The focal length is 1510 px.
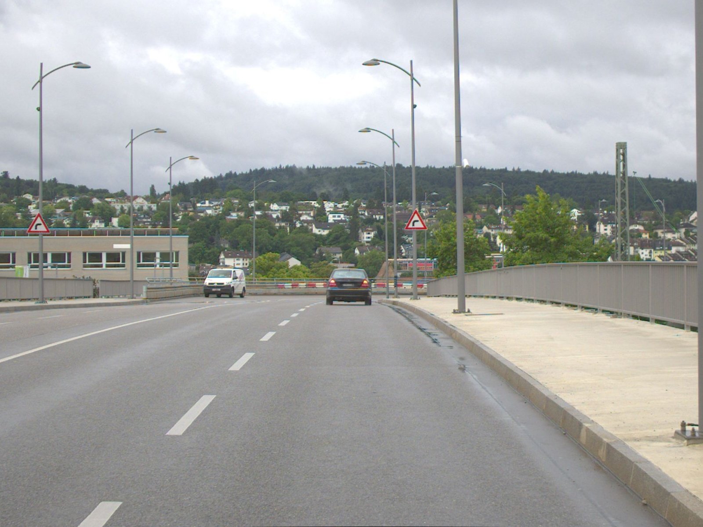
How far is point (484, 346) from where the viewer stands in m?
21.1

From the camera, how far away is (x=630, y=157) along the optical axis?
7101 centimetres

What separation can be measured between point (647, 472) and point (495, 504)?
1.00 meters

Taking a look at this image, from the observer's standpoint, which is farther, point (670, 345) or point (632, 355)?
point (670, 345)

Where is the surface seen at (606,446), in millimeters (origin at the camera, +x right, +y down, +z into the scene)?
(1786, 1276, 10526)

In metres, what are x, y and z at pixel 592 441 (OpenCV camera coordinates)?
(1.76, 1.28, 10.94)

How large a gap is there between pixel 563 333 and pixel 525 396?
683 centimetres

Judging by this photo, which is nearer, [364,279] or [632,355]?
[632,355]

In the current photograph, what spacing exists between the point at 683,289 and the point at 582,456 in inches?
453

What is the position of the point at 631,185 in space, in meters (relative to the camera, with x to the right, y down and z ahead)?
(13.20, -3.64, 70.95)

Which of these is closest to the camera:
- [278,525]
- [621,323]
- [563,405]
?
[278,525]

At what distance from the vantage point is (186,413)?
13.3 meters

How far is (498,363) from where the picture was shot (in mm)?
18804

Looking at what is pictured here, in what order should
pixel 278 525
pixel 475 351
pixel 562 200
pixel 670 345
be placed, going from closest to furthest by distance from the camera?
pixel 278 525, pixel 670 345, pixel 475 351, pixel 562 200

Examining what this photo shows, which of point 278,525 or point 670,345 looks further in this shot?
point 670,345

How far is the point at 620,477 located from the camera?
9.74m

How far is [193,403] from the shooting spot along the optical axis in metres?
14.0

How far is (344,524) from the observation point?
8504mm

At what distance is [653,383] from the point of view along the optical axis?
14.4m

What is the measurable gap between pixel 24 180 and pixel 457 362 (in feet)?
123

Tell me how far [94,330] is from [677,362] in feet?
36.5

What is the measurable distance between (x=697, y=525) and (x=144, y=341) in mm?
14917

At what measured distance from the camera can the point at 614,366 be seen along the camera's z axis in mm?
16442
